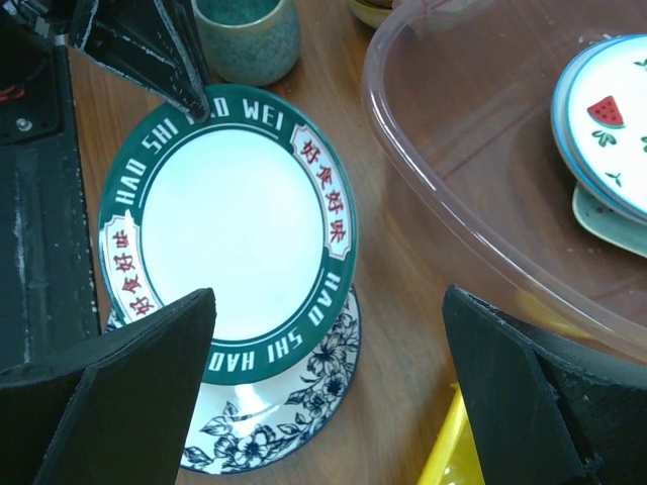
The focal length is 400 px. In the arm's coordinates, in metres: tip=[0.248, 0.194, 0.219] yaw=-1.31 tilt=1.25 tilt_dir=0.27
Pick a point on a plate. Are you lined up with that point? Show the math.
Plate: pixel (233, 204)
Going straight down, the gripper lands at: (336, 354)
Gap right in the picture ≈ -0.071 m
Gap up in the picture ≈ 0.095 m
Picture right, in the arm's axes = (cos(yaw), sin(yaw)) = (cos(-1.31), sin(-1.31)) = (0.258, -0.966)
Picture up, in the arm's axes = (-sin(yaw), cos(yaw)) = (0.966, 0.258)
Move = gap right × picture right + gap up × picture up = -0.071 × (0.258, -0.966) + 0.095 × (0.966, 0.258) = (0.073, 0.093) m
Target = tip + move = (0.248, 0.194) + (0.073, 0.093) = (0.321, 0.287) m
Length of the move = √(0.073² + 0.093²) = 0.118 m
Lined up (within 0.02 m)? 0.118 ≥ 0.02, so no
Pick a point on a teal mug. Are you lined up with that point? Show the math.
Teal mug: pixel (250, 37)
Going straight down, the gripper lands at: (336, 354)
Gap right in the picture ≈ -0.079 m
Gap up in the picture ≈ 0.282 m
Picture right, in the arm's axes = (cos(yaw), sin(yaw)) = (cos(-1.31), sin(-1.31)) = (0.258, -0.966)
Picture up, in the arm's axes = (-sin(yaw), cos(yaw)) = (0.966, 0.258)
Move = gap right × picture right + gap up × picture up = -0.079 × (0.258, -0.966) + 0.282 × (0.966, 0.258) = (0.252, 0.149) m
Target = tip + move = (0.248, 0.194) + (0.252, 0.149) = (0.500, 0.343) m
Length of the move = √(0.252² + 0.149²) = 0.293 m
Lined up (within 0.02 m)? 0.293 ≥ 0.02, so no
